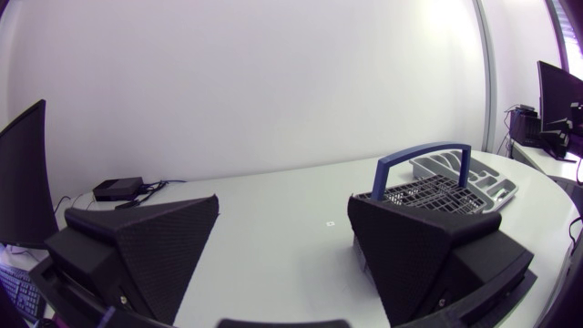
In the comparison between the point at (247, 292) and the point at (202, 168), the closer to the camera is the point at (247, 292).
The distance from the camera to the point at (432, 50) is 74.7 cm.
Relative to the camera, the point at (130, 15) sits at a depth of 55.4 cm.
Between the point at (204, 7) and the point at (167, 216), the lens is nearest to the point at (167, 216).
The depth of the point at (294, 141) is 78.9 cm.
